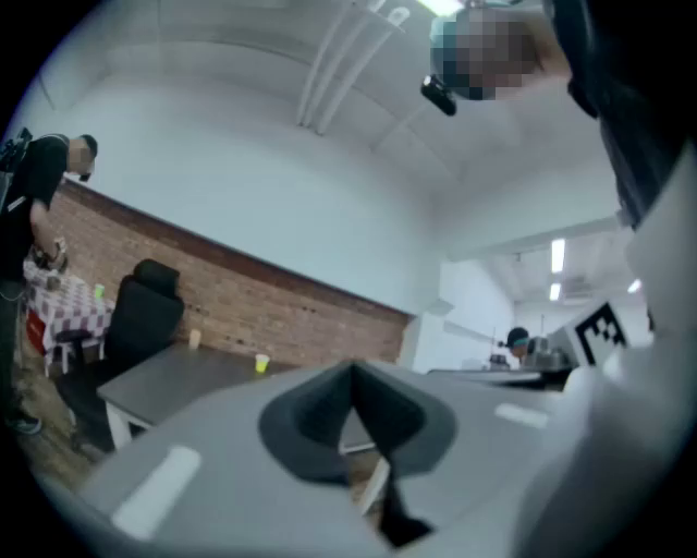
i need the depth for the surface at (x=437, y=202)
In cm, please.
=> Maybe 195.7 cm.
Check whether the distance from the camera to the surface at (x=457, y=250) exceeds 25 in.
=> yes
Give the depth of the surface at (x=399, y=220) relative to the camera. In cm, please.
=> Depth: 159.5 cm.
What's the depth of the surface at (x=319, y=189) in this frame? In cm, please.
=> It's about 119.5 cm away.
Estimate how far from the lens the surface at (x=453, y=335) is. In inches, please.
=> The depth is 84.5 in.
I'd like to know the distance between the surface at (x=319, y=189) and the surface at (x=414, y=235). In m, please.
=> 1.089 m or so.
